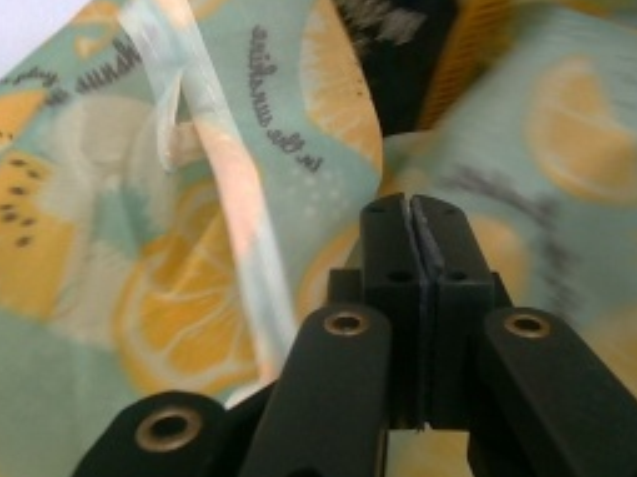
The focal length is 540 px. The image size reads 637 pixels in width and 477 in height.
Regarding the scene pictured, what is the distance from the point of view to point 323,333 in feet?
0.249

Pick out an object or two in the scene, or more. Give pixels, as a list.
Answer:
- cloth (216,168)

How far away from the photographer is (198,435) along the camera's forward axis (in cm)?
6.1

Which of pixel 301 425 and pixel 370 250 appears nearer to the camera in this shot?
pixel 301 425

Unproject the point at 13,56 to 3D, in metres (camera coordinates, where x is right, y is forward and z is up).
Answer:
(-0.107, 0.204, 0.064)

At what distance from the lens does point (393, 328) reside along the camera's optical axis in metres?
0.087

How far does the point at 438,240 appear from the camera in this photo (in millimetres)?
97

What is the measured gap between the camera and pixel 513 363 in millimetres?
67

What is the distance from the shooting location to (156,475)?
0.183 ft

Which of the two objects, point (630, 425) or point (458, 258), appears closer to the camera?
point (630, 425)

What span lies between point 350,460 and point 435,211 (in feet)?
0.227

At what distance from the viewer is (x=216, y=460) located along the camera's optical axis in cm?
5.8

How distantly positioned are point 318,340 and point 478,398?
2.7 cm

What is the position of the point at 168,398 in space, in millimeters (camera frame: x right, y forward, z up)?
(-18, 67, -19)

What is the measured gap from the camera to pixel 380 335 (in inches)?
2.95

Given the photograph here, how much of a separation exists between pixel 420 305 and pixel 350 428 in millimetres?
32
